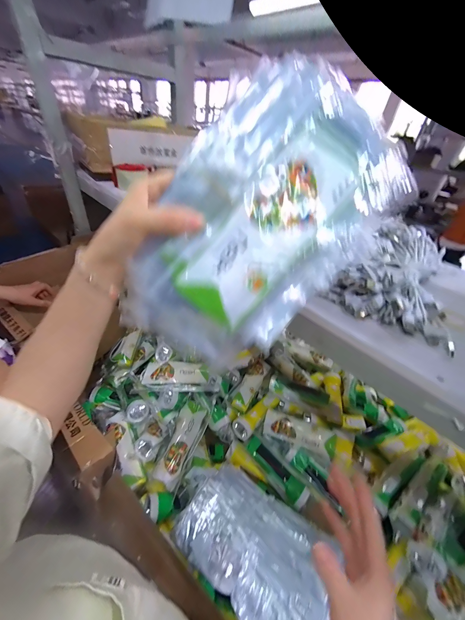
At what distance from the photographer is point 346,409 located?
696 mm

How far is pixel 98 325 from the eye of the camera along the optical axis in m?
0.268

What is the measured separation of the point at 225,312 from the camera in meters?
0.221

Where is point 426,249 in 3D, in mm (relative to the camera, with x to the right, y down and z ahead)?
(362, -114, 450)

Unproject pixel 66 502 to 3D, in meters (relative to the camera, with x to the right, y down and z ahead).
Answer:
(-0.427, 0.494, 0.618)

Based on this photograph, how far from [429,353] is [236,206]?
287 millimetres

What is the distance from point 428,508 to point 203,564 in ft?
1.470

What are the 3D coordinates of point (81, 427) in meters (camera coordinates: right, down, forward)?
(-0.307, 0.238, 0.487)

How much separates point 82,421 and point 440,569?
71.6cm

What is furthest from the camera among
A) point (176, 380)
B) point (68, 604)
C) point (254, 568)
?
point (176, 380)

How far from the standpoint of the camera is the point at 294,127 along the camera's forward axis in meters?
0.194

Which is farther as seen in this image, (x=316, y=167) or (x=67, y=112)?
(x=67, y=112)

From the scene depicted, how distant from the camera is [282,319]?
24.1 centimetres

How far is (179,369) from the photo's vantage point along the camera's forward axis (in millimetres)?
605

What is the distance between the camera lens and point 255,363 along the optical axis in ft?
2.349

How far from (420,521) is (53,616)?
60.6 centimetres

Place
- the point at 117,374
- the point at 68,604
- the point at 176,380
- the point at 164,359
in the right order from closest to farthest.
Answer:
the point at 68,604 → the point at 176,380 → the point at 164,359 → the point at 117,374

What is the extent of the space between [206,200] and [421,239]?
45.7 cm

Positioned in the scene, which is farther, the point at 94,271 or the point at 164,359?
the point at 164,359

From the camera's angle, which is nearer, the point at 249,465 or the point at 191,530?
the point at 191,530

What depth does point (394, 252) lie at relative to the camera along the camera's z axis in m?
0.456

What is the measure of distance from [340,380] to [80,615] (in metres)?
0.710

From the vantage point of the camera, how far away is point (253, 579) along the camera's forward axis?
397 millimetres
